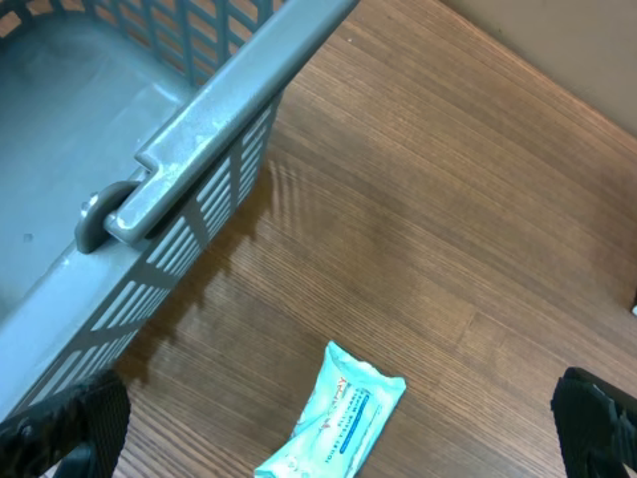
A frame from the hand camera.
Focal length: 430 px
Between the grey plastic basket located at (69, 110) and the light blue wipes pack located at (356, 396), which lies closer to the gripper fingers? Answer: Closest is the light blue wipes pack.
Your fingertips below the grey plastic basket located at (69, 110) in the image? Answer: Yes.
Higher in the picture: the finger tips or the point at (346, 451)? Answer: In the picture, the finger tips appear higher than the point at (346, 451).
